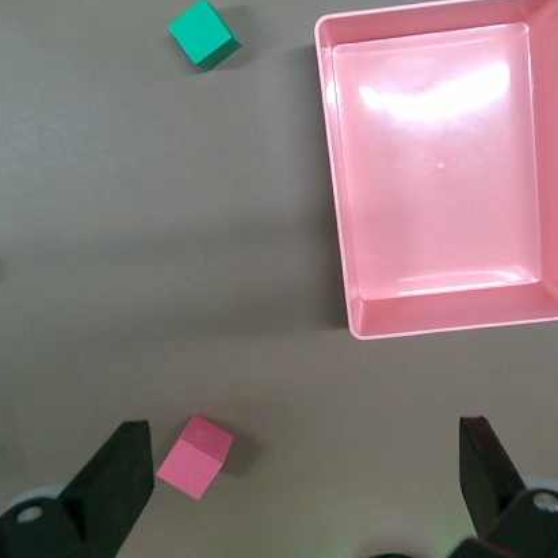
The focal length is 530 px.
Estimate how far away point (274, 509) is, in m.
0.692
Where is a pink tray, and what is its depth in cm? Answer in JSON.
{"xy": [450, 96], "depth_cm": 58.5}
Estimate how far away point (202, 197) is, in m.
0.618
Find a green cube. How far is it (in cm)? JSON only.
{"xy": [199, 29], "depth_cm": 53.7}
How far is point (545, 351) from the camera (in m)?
0.637
